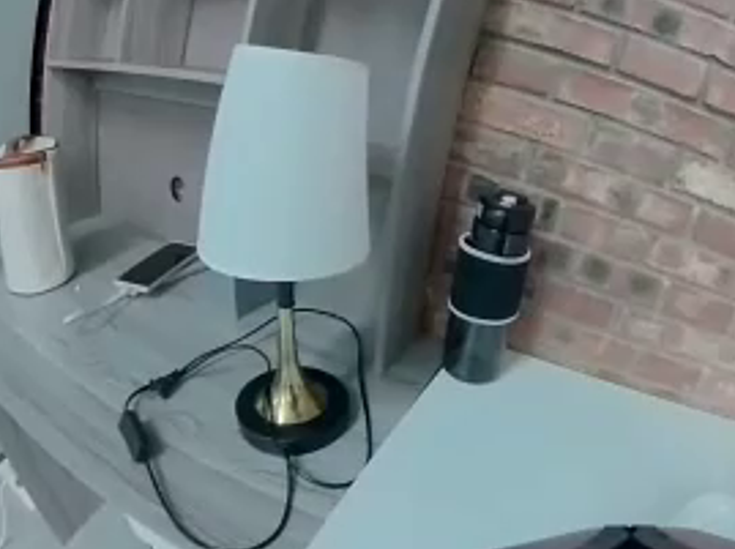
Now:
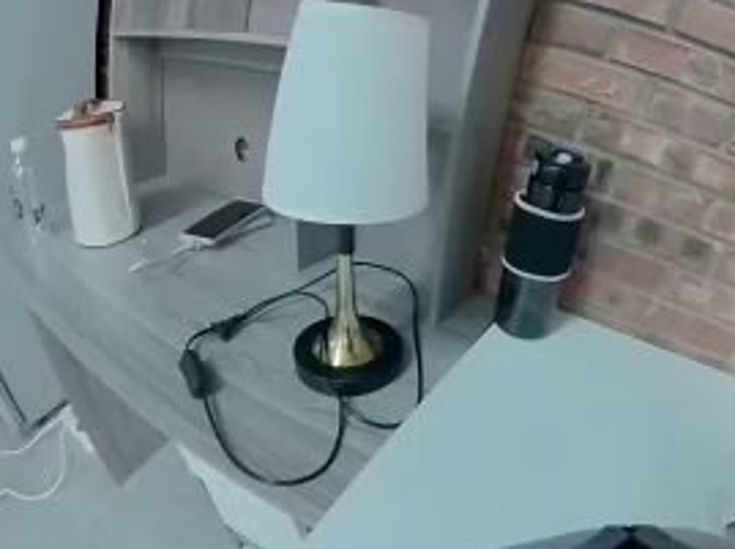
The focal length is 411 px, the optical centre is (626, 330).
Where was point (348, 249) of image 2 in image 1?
[288, 302]
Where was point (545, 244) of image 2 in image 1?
[491, 288]
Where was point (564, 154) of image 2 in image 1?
[508, 196]
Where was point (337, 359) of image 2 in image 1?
[281, 417]
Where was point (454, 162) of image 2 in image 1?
[397, 206]
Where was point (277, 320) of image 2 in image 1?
[217, 375]
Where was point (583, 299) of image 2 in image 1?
[533, 338]
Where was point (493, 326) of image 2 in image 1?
[441, 371]
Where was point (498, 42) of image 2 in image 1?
[440, 82]
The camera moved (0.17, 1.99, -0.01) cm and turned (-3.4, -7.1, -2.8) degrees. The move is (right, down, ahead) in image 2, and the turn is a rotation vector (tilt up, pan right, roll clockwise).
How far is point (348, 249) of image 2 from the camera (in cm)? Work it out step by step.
Same point in image 1: (288, 302)
Lens distortion: too large to triangulate
Depth by eye ≈ 37.4 cm
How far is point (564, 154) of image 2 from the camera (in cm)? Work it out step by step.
Same point in image 1: (508, 196)
Lens distortion: too large to triangulate
Depth by eye ≈ 47.0 cm
